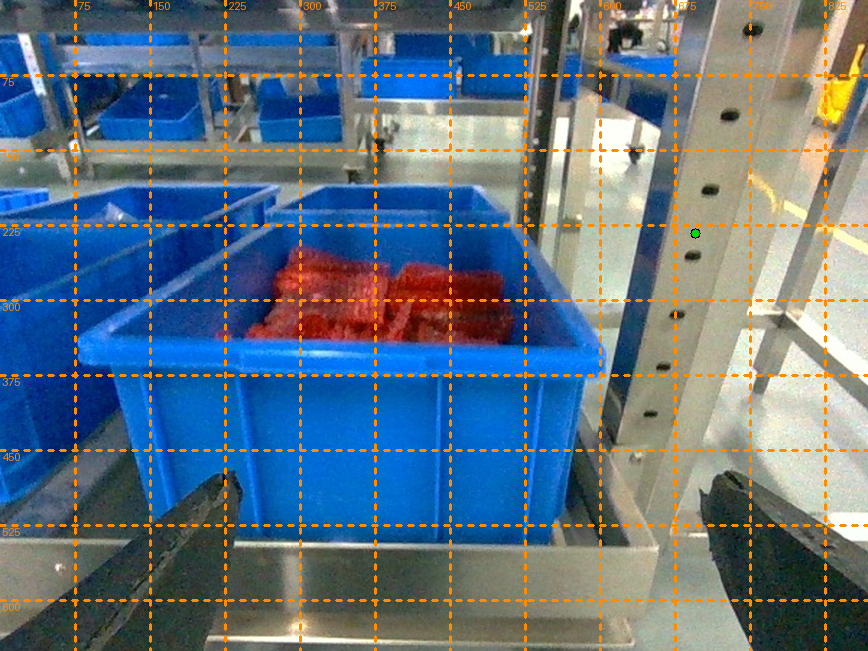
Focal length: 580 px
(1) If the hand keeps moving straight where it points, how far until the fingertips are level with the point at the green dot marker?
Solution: approximately 33.9 cm
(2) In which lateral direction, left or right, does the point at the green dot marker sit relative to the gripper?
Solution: right
